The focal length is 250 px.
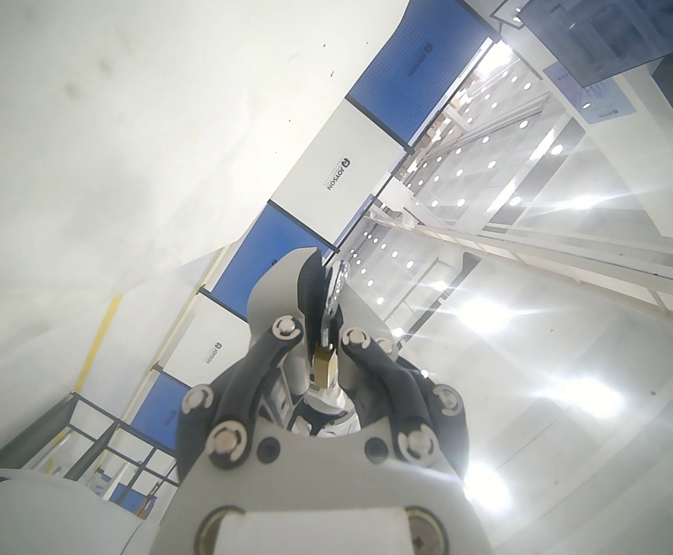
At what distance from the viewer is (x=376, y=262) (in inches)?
326.89

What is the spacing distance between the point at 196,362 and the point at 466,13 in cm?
538.9

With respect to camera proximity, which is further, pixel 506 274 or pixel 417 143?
pixel 506 274

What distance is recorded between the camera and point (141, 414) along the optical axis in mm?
3842

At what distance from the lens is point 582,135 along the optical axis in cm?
389.5

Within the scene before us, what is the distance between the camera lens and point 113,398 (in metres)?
2.833

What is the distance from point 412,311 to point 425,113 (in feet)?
16.456

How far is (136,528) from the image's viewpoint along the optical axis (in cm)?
31.6

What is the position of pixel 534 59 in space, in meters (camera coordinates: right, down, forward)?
(2.200, -2.311, 2.389)

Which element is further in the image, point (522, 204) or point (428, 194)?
point (428, 194)

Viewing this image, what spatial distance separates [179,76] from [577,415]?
5231 mm

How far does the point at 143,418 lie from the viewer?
385.5cm

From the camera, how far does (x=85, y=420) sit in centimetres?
229.8

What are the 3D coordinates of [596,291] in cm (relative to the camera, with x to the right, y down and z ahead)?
(392.0, 20.5, 338.8)

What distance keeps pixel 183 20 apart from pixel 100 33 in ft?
0.150

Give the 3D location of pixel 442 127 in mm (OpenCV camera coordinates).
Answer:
(3442, -4420, 7247)

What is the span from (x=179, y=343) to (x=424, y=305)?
558.3 centimetres

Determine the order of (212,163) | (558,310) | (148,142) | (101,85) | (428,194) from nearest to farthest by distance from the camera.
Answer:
1. (101,85)
2. (148,142)
3. (212,163)
4. (558,310)
5. (428,194)

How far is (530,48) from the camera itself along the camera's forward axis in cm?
229.8

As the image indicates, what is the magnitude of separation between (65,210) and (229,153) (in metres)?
0.167

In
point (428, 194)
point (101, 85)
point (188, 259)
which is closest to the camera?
point (101, 85)

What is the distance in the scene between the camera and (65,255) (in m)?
0.151

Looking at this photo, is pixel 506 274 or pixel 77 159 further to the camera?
pixel 506 274
